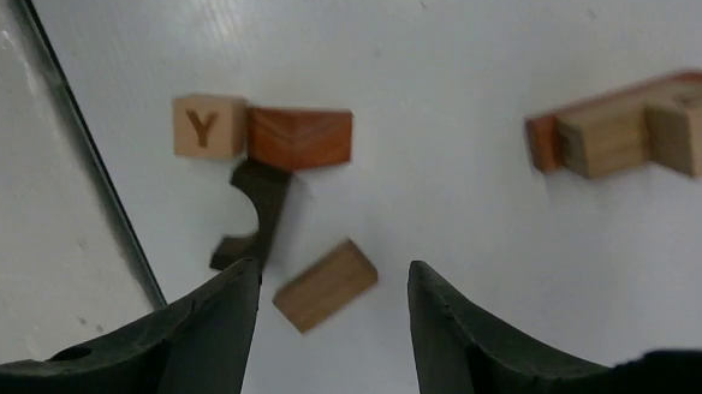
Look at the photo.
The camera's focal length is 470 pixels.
- If this photo were turned upside down, which would then appear higher in it: the tower or the tan bar?
= the tan bar
- If you cut the photo vertically between the tan bar and the tower, would the tower be on the right-hand piece?
= yes
- Should someone behind the camera, looking the same way, grab the tower with their left or right hand to avoid reaching across their body?
= right
- Treated as a south-up map, would the tan bar lie to the north of the tower?
= yes
